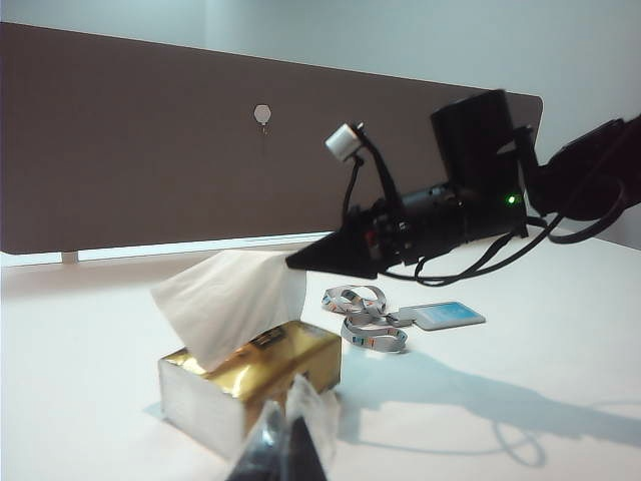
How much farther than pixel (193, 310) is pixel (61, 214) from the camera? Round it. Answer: Around 13in deeper.
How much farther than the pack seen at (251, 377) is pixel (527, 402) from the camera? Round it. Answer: Around 5in deeper.
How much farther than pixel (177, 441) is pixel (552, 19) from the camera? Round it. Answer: Around 37in deeper.
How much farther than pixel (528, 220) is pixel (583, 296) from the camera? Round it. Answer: Around 16in deeper.
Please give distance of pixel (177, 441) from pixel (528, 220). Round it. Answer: About 13in apart.
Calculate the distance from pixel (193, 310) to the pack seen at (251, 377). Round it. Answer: It comes to 3in.
